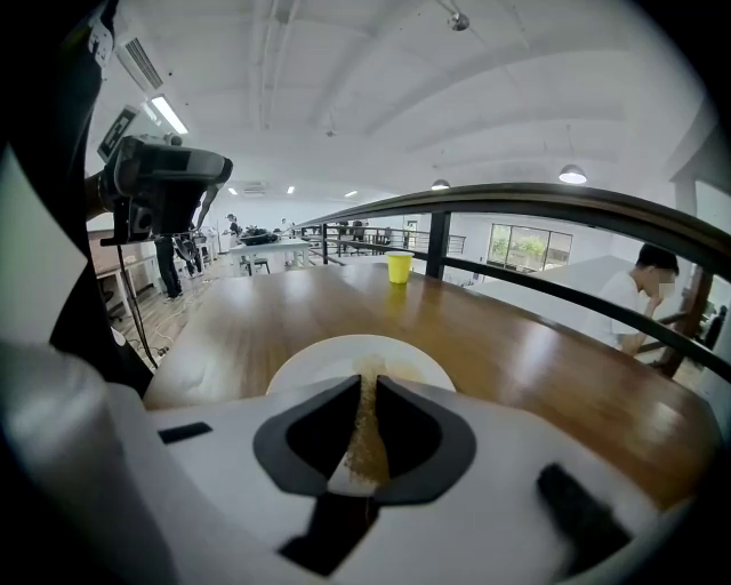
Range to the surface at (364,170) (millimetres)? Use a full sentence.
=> Measured from the camera, the surface at (364,170) is 4235 millimetres away.
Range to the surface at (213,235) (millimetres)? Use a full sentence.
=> Measured from the camera, the surface at (213,235) is 4055 millimetres away.
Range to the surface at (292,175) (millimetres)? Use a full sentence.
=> Measured from the camera, the surface at (292,175) is 3943 millimetres away.
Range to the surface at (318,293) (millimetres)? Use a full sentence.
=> Measured from the camera, the surface at (318,293) is 369 millimetres away.
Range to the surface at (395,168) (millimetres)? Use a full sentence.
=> Measured from the camera, the surface at (395,168) is 4330 millimetres away.
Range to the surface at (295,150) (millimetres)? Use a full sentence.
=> Measured from the camera, the surface at (295,150) is 3242 millimetres away.
